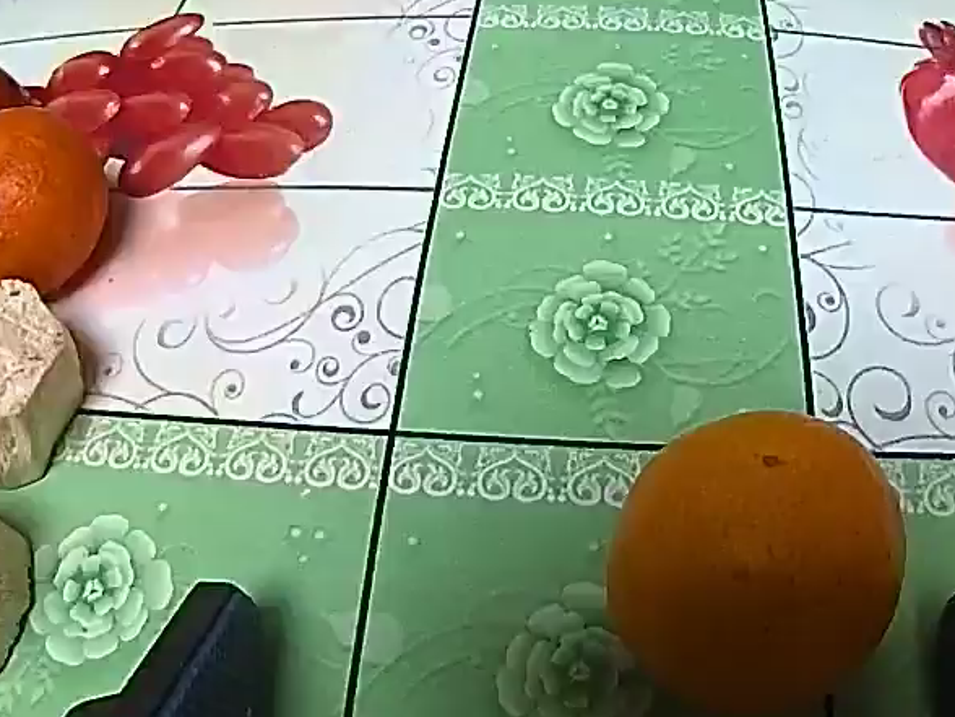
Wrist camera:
**Question:** What's the minimum gripper opening that fits around the big round orange near (752, 568)?
Options: 5.4 cm | 3.1 cm | 9.3 cm
**Answer:** 3.1 cm

**Question:** So how far away from us is the big round orange near (752, 568) in this picture?
Options: 9.7 cm | 4.5 cm
**Answer:** 9.7 cm

